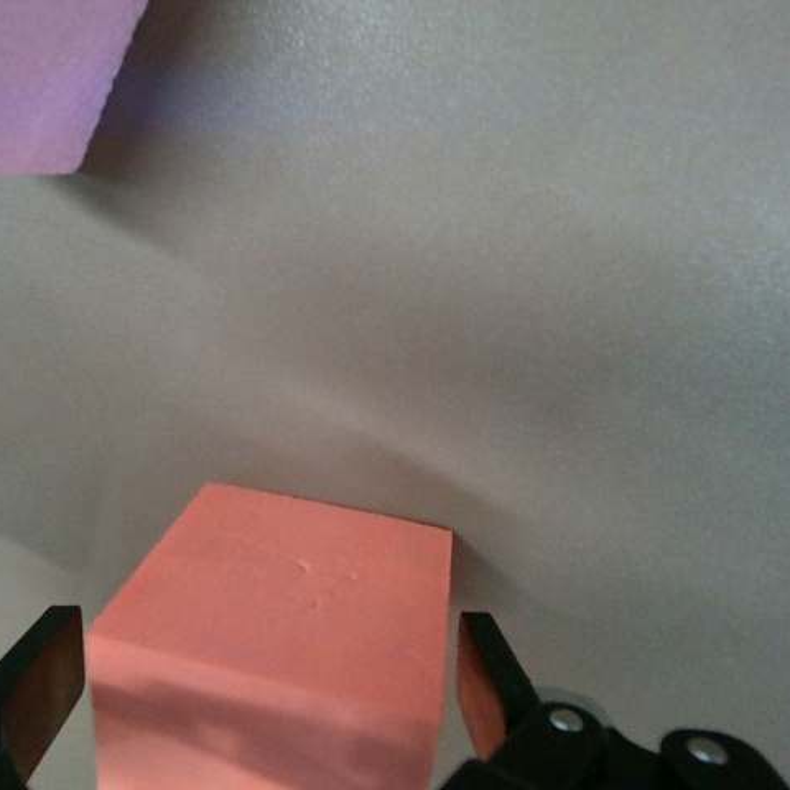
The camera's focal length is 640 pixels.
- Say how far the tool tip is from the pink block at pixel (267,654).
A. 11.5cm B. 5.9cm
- B. 5.9cm
